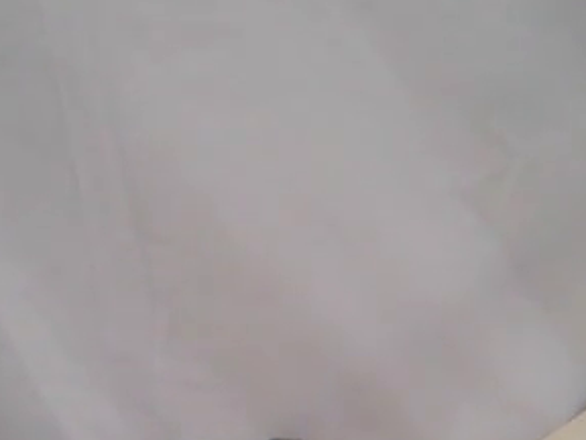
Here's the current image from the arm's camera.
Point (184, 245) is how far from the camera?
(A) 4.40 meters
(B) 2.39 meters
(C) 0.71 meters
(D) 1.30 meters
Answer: (C) 0.71 meters
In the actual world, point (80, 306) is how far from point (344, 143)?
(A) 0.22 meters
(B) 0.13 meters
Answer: (A) 0.22 meters
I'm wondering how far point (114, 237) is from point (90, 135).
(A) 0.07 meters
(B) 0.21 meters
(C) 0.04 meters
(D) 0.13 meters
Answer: (A) 0.07 meters
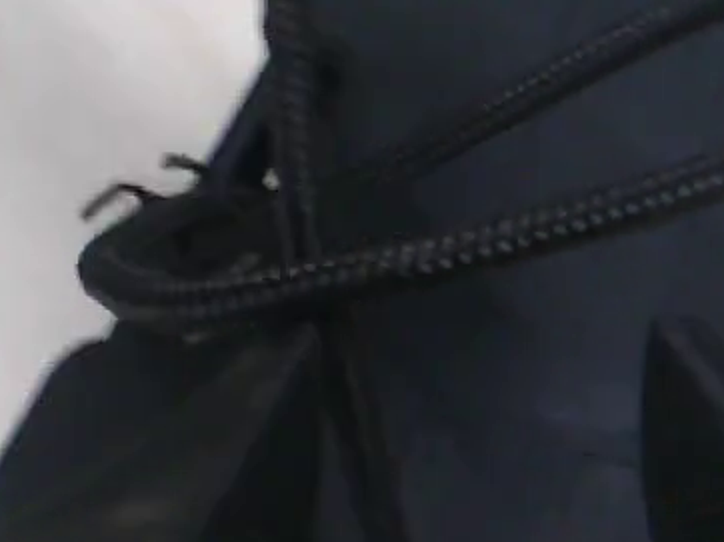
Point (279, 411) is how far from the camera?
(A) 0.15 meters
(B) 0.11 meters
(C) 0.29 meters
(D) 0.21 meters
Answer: (B) 0.11 meters
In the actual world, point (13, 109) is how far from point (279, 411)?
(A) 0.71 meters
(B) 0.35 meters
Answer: (B) 0.35 meters
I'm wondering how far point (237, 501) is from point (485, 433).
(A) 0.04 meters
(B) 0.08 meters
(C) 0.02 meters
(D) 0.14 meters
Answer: (D) 0.14 meters
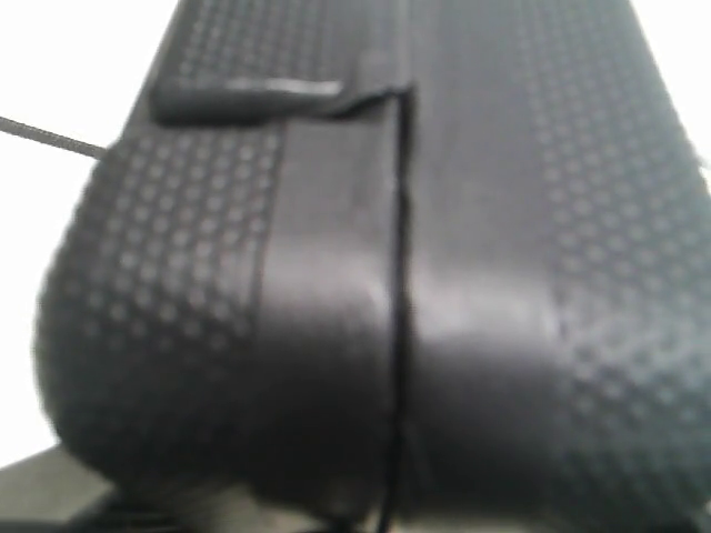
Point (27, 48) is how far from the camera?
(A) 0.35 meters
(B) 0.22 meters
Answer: (A) 0.35 meters
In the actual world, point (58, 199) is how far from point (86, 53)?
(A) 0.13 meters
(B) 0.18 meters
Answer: (A) 0.13 meters
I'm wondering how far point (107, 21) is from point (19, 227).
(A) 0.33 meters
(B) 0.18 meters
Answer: (B) 0.18 meters
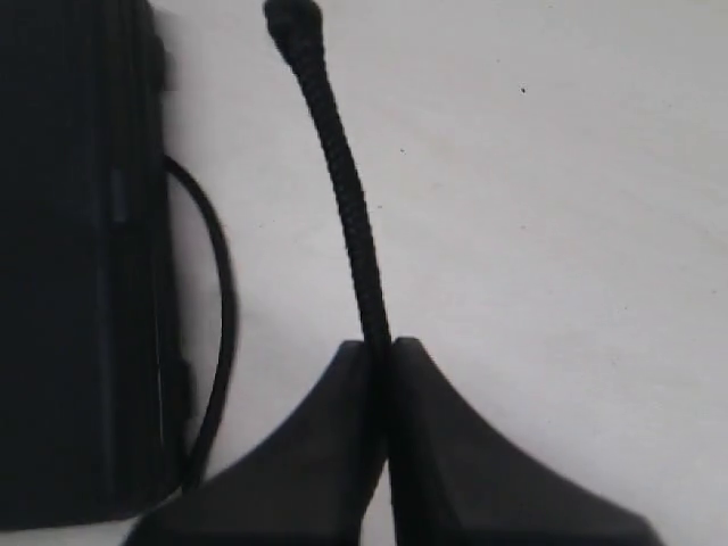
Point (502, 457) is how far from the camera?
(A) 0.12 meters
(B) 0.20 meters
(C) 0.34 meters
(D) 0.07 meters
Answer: (D) 0.07 meters
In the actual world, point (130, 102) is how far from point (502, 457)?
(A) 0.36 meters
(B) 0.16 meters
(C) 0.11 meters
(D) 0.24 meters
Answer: (D) 0.24 meters
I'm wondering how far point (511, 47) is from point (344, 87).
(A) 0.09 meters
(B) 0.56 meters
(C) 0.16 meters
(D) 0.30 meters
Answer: (A) 0.09 meters
